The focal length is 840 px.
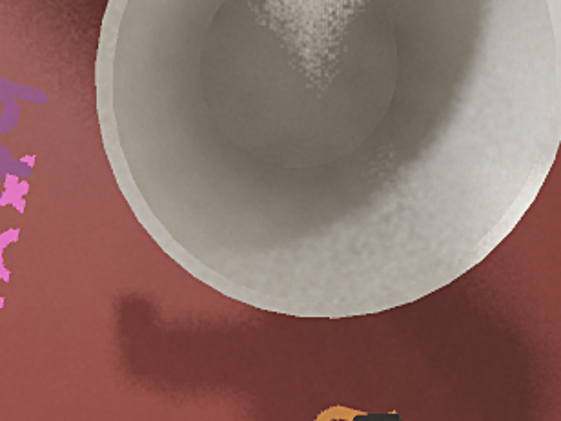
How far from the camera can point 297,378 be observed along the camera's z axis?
0.845ft

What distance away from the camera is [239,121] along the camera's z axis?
0.775 feet

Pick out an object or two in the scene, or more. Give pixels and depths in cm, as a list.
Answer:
- cup [334, 79]: 23.5 cm

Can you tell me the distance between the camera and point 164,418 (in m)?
0.258

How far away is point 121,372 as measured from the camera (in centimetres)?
25.4

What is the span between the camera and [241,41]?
9.12 inches

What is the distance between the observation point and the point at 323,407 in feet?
0.853

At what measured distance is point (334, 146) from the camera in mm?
239
